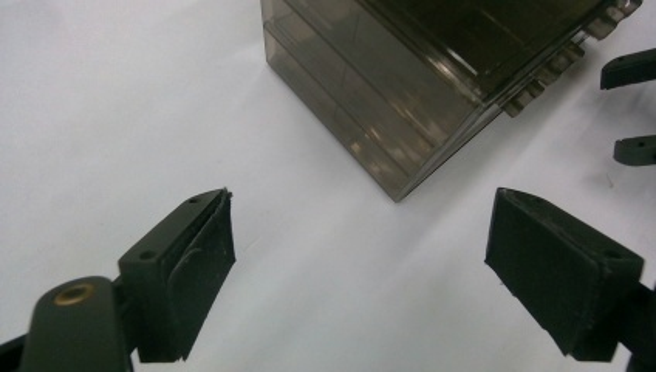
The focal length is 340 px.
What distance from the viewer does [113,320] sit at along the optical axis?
0.06 m

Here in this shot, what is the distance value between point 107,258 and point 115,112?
0.299 feet

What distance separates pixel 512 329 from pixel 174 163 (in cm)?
22.1

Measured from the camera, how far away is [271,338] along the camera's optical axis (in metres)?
0.18

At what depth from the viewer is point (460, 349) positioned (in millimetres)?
185

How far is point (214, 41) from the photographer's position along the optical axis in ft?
0.77

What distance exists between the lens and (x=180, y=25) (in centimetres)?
23.7

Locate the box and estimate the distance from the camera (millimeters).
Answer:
(418, 86), 132 millimeters

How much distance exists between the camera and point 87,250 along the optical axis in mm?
180

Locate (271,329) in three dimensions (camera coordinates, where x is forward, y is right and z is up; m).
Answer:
(0.177, -0.030, -0.076)

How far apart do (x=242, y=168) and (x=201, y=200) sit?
12.2cm

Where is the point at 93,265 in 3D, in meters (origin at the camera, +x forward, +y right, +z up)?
(0.177, -0.125, -0.042)

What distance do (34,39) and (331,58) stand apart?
204 mm

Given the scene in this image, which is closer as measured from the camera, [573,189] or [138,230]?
[138,230]

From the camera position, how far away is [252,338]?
0.573 feet

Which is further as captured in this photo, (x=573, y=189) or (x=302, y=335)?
(x=573, y=189)

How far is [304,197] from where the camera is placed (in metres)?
0.20
